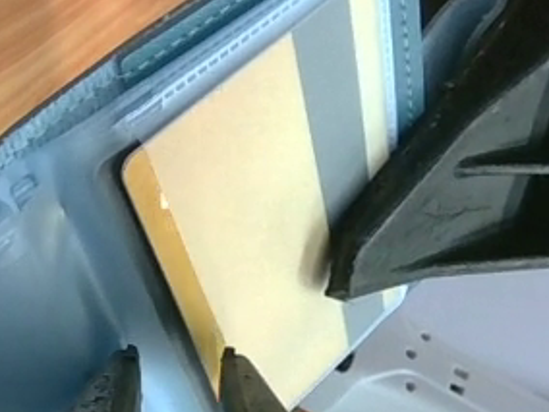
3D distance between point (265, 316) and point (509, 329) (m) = 0.650
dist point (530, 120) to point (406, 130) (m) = 0.035
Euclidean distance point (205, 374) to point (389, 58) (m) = 0.068
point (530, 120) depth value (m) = 0.193
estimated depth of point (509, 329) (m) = 0.772
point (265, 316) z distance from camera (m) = 0.164
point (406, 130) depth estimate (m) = 0.175
